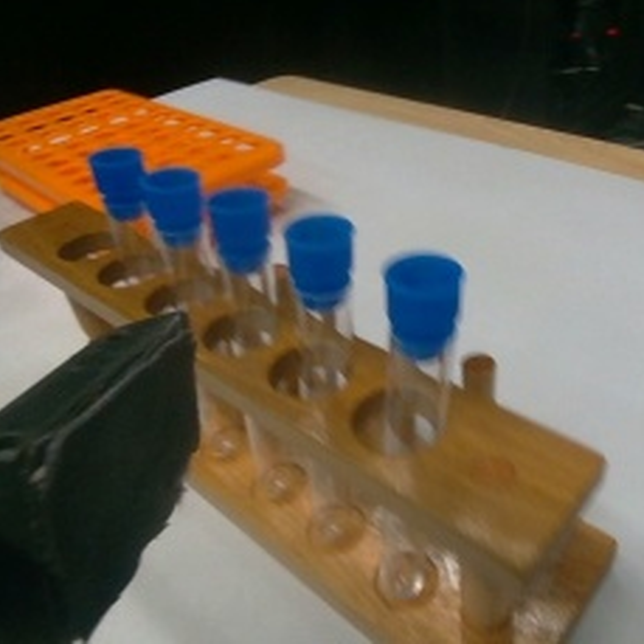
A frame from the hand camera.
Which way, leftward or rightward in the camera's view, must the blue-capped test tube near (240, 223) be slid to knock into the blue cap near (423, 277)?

rightward

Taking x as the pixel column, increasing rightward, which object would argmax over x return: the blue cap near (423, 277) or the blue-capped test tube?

the blue cap

